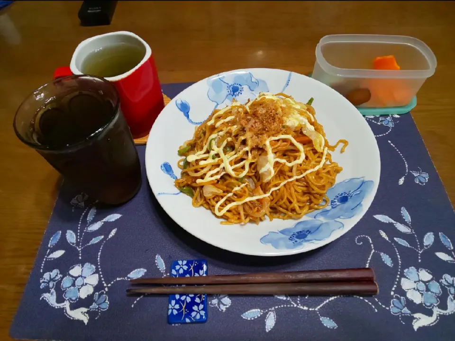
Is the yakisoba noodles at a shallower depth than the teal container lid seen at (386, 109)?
yes
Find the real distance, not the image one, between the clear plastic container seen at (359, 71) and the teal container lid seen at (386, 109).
2.5 inches
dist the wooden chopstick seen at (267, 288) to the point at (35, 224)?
9.8 inches
